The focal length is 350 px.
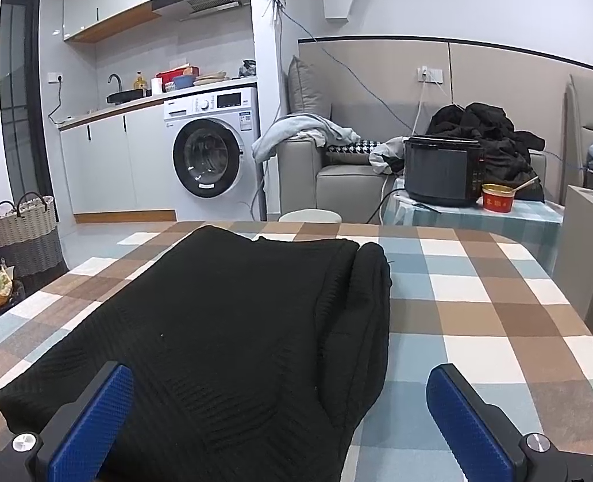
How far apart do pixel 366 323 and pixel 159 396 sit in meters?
0.173

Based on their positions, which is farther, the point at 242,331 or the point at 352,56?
the point at 352,56

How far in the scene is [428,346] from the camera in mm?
293

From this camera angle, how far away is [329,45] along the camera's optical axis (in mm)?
2521

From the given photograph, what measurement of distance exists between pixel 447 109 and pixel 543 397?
247.0 cm

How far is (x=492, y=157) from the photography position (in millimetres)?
1353

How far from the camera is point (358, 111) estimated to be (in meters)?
2.552

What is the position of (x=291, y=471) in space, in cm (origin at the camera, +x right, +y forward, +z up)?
(-0.1, 14.9, -11.3)

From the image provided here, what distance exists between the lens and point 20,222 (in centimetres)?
131.3

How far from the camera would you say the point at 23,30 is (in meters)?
1.998

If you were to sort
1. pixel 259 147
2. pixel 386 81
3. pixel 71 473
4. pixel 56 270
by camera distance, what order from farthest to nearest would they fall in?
pixel 386 81 → pixel 259 147 → pixel 56 270 → pixel 71 473

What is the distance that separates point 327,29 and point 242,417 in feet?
9.691

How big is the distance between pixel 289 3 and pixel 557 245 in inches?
92.10

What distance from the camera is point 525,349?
10.53 inches

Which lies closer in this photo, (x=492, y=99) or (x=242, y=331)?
(x=242, y=331)

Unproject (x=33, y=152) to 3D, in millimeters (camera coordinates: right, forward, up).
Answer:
(-2345, 2481, 865)

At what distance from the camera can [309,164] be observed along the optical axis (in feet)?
6.402

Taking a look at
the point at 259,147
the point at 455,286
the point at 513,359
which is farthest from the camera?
the point at 259,147

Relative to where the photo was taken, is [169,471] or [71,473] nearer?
[71,473]

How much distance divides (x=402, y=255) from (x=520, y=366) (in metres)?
0.259

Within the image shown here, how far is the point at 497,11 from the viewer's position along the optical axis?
2.109 metres

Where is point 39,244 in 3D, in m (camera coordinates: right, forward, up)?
(-1.247, 1.400, 0.009)

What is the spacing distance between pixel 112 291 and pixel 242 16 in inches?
116.84
